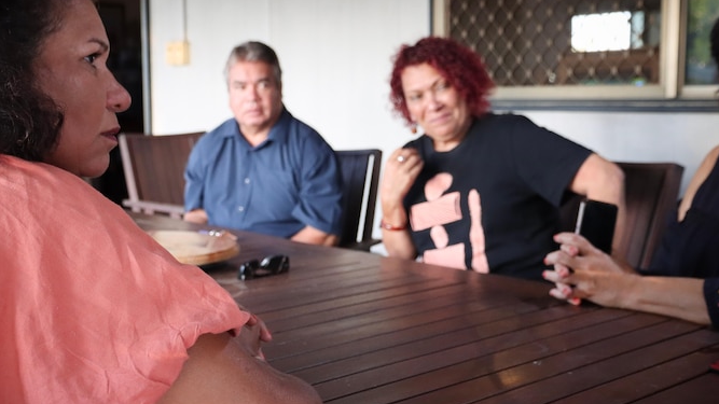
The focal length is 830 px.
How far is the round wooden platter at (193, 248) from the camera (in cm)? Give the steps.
Edges: (152, 237), (236, 237)
Real span: about 20.4 cm
Span in pixels = 236 - 152 = 84 px
Depth = focal length * real span / span in pixels = 830 * 20.4 / 84 = 201.6 cm
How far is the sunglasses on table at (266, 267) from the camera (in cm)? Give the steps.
Edges: (238, 271), (289, 262)
Real span: about 11.9 cm
Span in pixels = sqrt((289 - 238)^2 + (271 - 262)^2) = 52 px
Depth = focal length * real span / span in pixels = 830 * 11.9 / 52 = 189.9 cm
